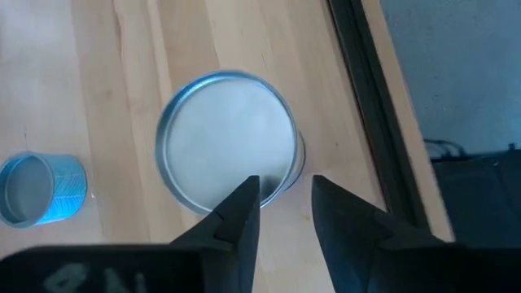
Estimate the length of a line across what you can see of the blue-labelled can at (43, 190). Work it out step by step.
Real size ≈ 5.9 cm
Opposite edges: (43, 154), (43, 223)
Size in the image = 223 − 154 = 69 px
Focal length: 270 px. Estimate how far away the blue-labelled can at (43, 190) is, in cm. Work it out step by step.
Depth = focal length × real size / size in the image = 270 × 5.9 / 69 = 23.1 cm
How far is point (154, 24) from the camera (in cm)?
24.9
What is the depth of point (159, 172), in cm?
12.6
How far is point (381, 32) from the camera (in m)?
0.19
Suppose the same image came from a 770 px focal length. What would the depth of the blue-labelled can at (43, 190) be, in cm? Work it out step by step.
Depth = focal length × real size / size in the image = 770 × 5.9 / 69 = 65.8 cm
